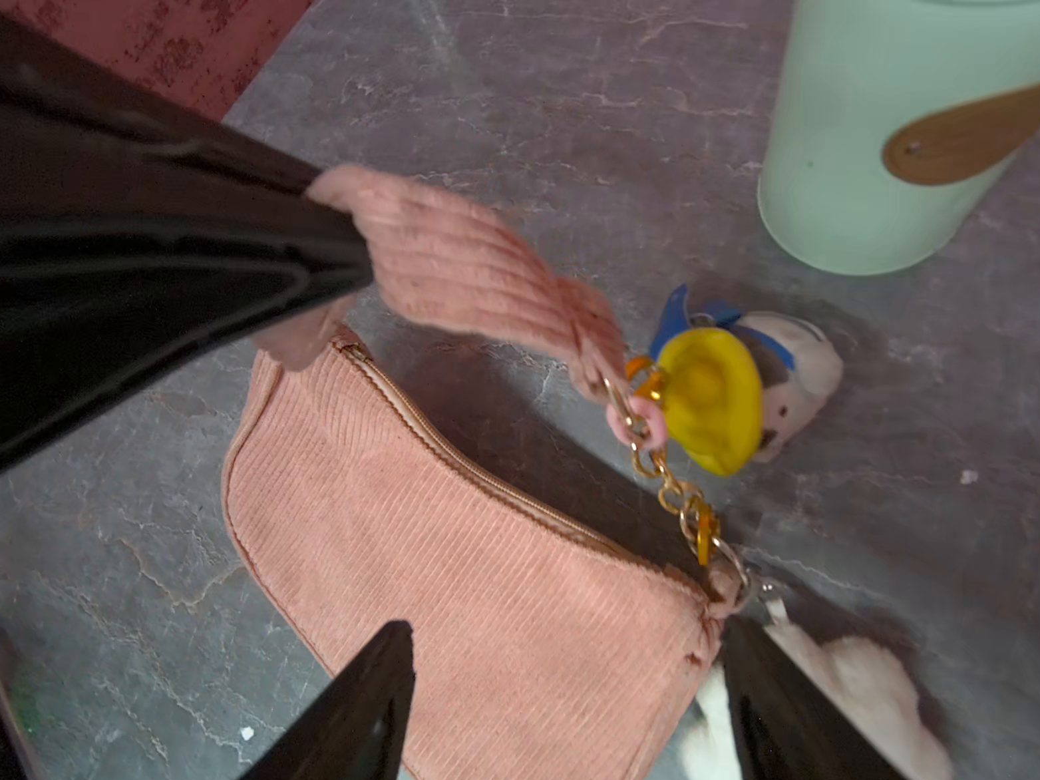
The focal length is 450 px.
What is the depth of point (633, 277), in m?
0.279
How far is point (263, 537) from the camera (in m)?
0.264
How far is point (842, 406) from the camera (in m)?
0.227
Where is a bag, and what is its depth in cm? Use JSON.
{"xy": [567, 639], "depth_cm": 19.6}
